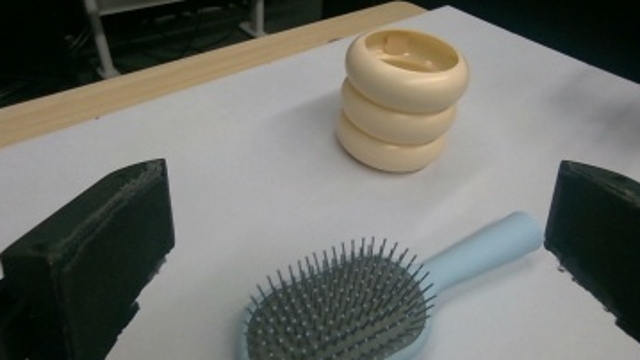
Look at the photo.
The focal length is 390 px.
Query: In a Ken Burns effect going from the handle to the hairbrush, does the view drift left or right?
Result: left
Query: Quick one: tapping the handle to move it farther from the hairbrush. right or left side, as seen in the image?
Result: left
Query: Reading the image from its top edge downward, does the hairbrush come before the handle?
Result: no
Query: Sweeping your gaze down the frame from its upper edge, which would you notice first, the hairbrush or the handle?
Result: the handle
